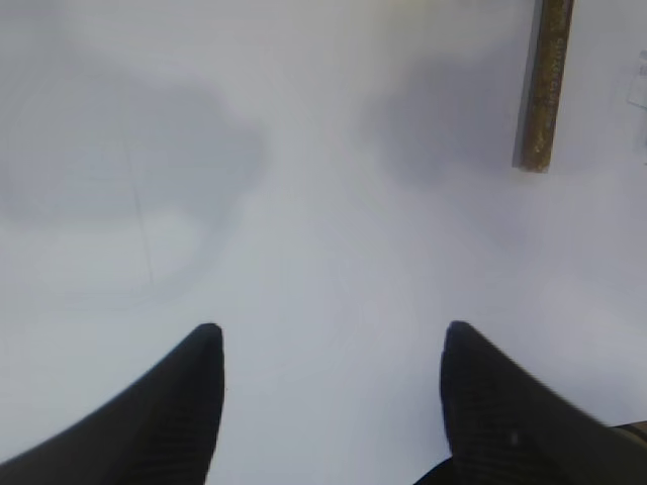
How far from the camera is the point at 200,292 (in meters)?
0.25

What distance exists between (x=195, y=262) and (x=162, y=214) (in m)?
0.03

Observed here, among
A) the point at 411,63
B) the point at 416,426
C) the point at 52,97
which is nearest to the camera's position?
the point at 52,97

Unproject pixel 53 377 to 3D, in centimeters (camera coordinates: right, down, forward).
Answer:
(-13.4, 7.5, 24.9)

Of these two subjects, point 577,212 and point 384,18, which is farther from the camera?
point 577,212

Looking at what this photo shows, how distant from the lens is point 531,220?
0.28 meters

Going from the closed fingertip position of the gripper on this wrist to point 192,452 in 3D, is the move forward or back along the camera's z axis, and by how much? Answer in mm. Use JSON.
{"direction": "back", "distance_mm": 23}

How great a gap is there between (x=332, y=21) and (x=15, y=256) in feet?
0.63

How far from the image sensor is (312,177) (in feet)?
0.84

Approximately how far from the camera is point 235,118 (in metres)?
0.25

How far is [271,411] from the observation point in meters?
0.27

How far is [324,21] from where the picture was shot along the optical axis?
248mm

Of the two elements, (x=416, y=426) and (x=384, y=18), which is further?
(x=416, y=426)

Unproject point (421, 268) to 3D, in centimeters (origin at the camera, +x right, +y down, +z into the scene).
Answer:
(5.3, 2.3, 27.0)

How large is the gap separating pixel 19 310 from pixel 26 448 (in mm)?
71

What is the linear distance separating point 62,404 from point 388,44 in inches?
9.62

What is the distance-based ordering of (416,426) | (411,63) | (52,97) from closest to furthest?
1. (52,97)
2. (411,63)
3. (416,426)

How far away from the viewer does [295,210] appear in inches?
10.11

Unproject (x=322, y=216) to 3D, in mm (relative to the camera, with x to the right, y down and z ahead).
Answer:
(0, -5, 259)

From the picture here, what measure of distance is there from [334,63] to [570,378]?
0.730ft

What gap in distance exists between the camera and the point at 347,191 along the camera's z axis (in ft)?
0.85

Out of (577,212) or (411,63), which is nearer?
(411,63)

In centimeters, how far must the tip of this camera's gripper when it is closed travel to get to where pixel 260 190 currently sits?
14.6

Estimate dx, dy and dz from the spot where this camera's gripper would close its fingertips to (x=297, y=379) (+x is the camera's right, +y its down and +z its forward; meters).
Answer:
(-0.016, 0.050, 0.146)

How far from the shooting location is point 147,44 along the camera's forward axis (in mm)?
238

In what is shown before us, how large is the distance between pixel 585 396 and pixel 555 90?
0.579ft

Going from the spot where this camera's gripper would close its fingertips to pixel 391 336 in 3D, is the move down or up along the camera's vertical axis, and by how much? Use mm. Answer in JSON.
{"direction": "down", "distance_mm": 29}
